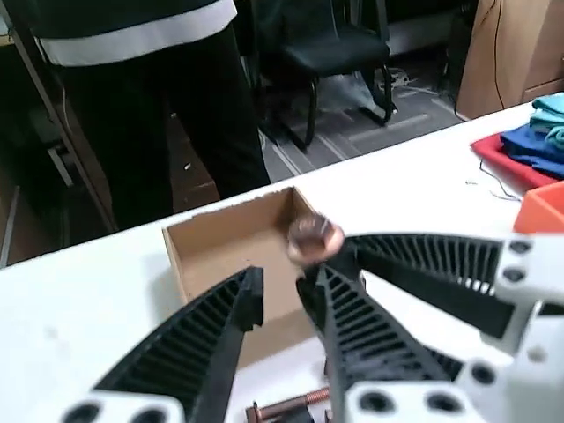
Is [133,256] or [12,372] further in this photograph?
[133,256]

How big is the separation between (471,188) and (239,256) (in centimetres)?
29.8

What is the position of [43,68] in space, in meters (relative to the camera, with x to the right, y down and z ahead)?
(-0.545, -0.324, 0.910)

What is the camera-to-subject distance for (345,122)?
1875 millimetres

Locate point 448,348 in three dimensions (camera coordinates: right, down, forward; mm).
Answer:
(142, 118, 342)

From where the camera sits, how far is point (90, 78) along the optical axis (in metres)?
0.752

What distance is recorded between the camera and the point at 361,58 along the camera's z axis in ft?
5.187

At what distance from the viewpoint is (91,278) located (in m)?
0.432

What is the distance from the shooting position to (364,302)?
11.0 centimetres

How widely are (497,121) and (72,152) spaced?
955mm

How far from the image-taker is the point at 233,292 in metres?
0.115

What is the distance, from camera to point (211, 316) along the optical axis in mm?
103

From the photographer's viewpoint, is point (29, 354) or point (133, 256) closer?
point (29, 354)

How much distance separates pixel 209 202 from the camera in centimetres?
134.5

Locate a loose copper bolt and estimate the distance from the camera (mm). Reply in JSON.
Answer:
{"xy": [287, 407], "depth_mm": 304}

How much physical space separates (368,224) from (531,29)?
145.0 centimetres

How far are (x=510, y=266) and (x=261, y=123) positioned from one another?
1.862 meters

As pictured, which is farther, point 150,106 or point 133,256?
point 150,106
